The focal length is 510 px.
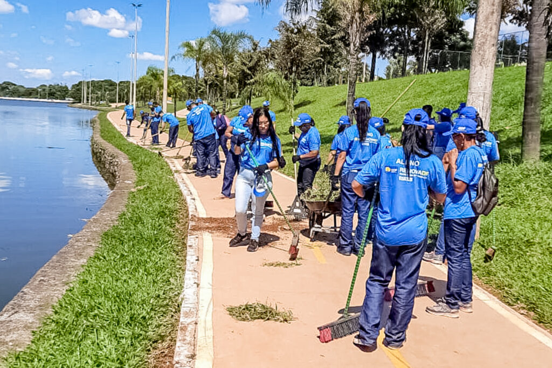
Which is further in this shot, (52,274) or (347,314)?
(52,274)

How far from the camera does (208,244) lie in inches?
285

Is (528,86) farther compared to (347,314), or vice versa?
(528,86)

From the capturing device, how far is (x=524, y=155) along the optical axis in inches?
460

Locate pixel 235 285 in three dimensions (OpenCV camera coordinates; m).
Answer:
(-0.45, 1.13, 5.63)

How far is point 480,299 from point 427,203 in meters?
2.07

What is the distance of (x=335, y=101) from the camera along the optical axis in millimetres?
35312

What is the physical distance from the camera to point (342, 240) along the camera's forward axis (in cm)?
702

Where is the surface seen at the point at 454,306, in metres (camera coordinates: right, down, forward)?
(1.81, 1.24, 5.13)

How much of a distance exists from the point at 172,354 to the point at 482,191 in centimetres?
318

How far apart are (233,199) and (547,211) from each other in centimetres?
604

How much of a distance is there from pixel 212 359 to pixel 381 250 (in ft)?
5.33

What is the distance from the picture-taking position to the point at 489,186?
15.8 ft

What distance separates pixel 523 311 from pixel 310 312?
2333mm

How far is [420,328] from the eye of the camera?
479 cm

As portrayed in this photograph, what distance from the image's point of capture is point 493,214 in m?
8.09

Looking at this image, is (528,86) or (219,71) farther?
(219,71)

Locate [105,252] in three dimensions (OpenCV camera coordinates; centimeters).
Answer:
(-220, 88, 654)

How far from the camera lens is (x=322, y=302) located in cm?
527

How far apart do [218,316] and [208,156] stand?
356 inches

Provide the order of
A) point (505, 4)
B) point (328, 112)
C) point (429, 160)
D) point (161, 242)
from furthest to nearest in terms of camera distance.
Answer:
point (328, 112) → point (505, 4) → point (161, 242) → point (429, 160)

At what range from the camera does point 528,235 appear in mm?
7730

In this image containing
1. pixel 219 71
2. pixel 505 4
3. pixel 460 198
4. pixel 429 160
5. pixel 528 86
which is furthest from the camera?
pixel 219 71
